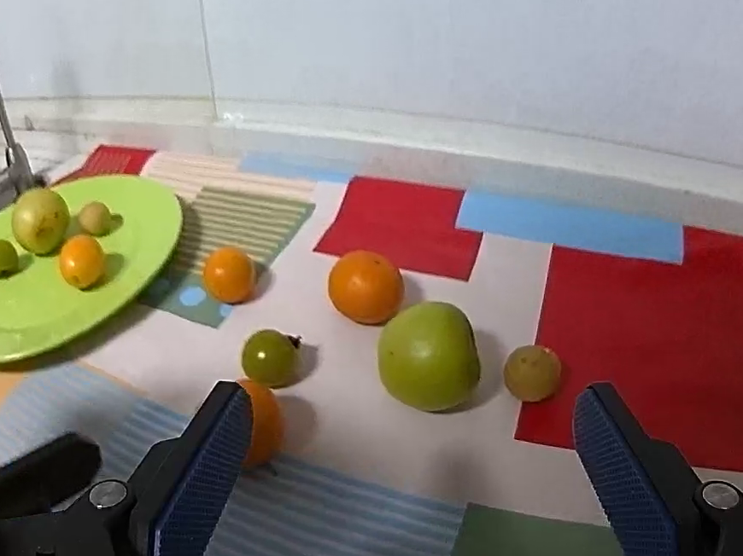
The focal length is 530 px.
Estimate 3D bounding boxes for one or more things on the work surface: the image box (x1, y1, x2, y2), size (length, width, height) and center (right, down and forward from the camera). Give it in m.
1. green apple: [377, 302, 480, 412], [0.040, 0.035, 0.044], [0.024, 0.043, 0.233] m

